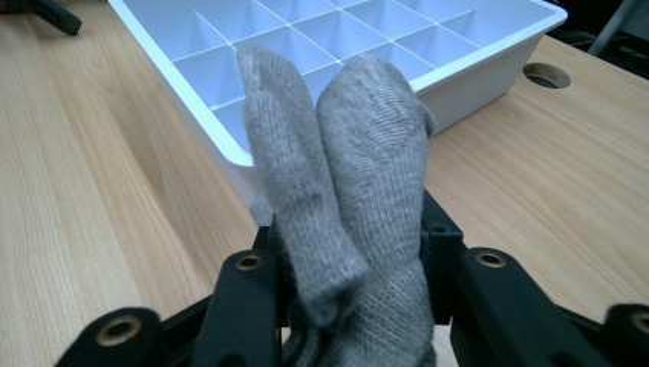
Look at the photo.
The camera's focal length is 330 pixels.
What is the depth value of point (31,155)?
Its depth is about 0.268 metres.

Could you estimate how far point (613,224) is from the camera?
Roughly 0.241 metres.

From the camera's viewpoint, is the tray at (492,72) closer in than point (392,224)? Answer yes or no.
no

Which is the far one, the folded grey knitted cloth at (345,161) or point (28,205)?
I think point (28,205).

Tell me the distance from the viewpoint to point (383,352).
About 0.067 metres.

